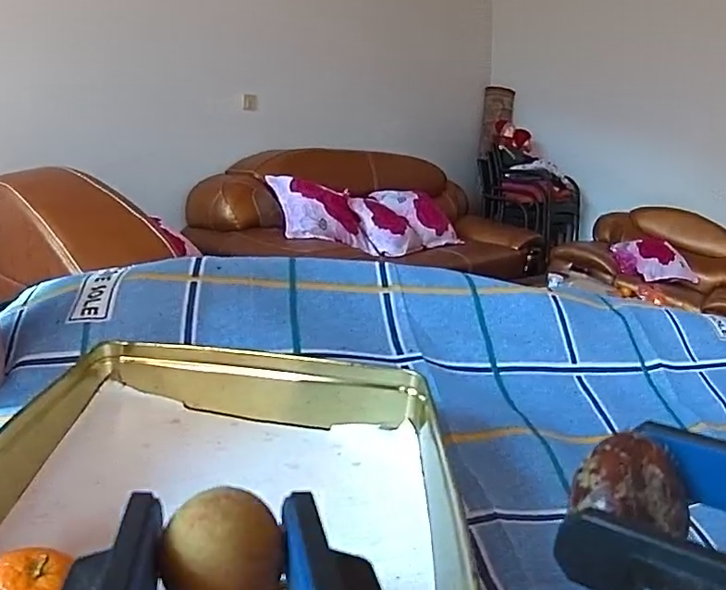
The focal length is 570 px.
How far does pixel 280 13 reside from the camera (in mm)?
2921

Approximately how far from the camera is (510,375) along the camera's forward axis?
429 mm

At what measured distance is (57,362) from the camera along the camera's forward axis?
0.362 metres

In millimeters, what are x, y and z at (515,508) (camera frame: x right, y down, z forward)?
(89, 112, 290)

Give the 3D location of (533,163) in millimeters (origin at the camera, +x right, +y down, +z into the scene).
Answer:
(1321, -1001, 4095)

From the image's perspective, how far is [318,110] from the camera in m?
3.271

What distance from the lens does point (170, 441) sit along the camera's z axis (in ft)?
0.967

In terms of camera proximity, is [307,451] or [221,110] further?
[221,110]

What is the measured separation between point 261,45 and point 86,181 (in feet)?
6.226

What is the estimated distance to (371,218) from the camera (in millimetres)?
2773

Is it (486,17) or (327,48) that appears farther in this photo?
(486,17)

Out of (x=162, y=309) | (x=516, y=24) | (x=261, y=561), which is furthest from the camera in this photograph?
(x=516, y=24)

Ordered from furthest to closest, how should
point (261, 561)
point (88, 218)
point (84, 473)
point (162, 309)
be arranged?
point (88, 218), point (162, 309), point (84, 473), point (261, 561)

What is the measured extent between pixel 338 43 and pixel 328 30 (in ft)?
0.364

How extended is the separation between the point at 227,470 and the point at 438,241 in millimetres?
2895

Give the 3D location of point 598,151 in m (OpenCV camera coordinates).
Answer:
(1.900, -1.145, 4.103)

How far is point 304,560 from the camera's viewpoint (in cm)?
9.0

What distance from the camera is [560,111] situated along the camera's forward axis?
13.960 feet

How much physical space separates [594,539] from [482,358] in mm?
331

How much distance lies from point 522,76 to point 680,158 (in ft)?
4.828

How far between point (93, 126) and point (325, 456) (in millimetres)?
2466

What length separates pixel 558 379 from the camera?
0.436 metres

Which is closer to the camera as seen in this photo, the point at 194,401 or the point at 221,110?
the point at 194,401
